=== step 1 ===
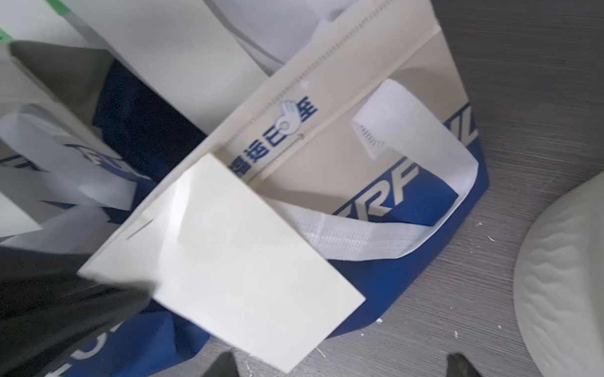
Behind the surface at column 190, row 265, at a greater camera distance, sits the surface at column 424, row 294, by 167 mm.
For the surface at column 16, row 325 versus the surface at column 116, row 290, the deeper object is the surface at column 116, row 290.
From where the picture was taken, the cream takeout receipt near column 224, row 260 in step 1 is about 173 mm away.
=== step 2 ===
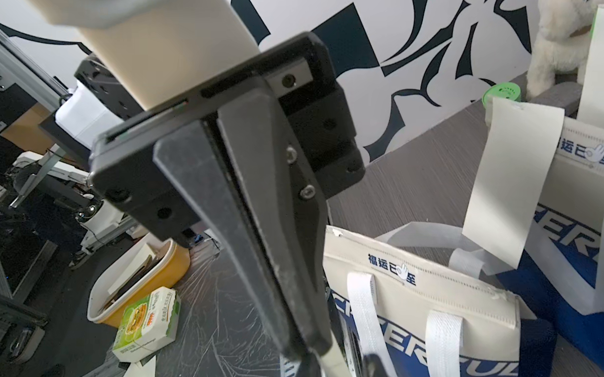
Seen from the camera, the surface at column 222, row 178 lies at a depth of 111 mm.
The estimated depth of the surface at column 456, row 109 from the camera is 766 mm.
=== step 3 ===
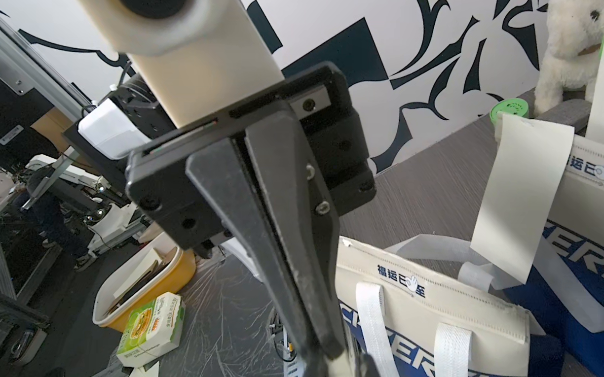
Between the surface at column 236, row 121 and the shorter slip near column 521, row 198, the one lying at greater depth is the shorter slip near column 521, row 198.
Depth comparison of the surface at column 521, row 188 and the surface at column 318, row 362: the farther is the surface at column 521, row 188.
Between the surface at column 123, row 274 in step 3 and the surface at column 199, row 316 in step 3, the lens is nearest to the surface at column 199, row 316 in step 3.
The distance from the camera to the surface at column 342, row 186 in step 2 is 165 mm.
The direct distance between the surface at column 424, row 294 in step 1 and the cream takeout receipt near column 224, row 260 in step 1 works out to 246 mm.
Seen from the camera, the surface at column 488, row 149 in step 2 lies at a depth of 305 mm.
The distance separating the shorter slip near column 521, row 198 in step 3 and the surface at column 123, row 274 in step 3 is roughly 950 mm.
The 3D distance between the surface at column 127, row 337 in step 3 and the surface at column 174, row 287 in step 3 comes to 130 mm.
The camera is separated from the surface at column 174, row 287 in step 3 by 858 mm.
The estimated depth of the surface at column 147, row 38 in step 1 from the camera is 217 mm.
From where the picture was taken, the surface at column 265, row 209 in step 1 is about 160 mm away.
